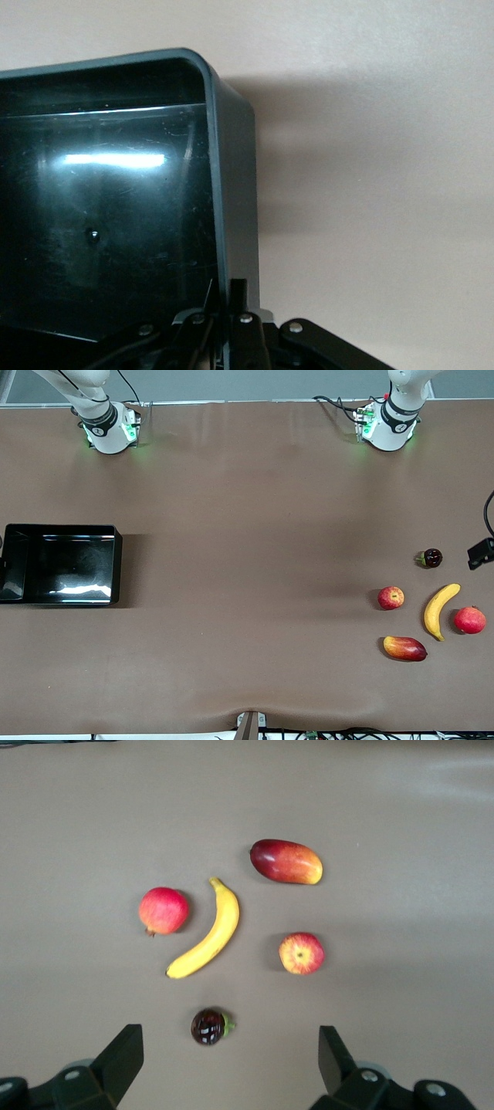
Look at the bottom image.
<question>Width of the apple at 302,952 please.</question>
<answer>From the image, the width of the apple at 302,952 is estimated at 7.2 centimetres.</answer>
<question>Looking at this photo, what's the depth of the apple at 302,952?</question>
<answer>Looking through the camera, the apple at 302,952 is about 47.1 centimetres away.</answer>
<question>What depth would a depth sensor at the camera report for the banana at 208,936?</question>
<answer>The estimated depth of the banana at 208,936 from the camera is 50.7 centimetres.</answer>
